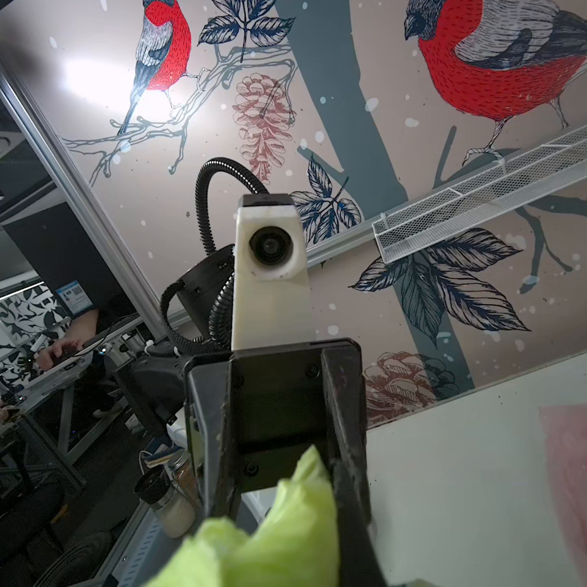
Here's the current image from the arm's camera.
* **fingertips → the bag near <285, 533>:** 28 mm.
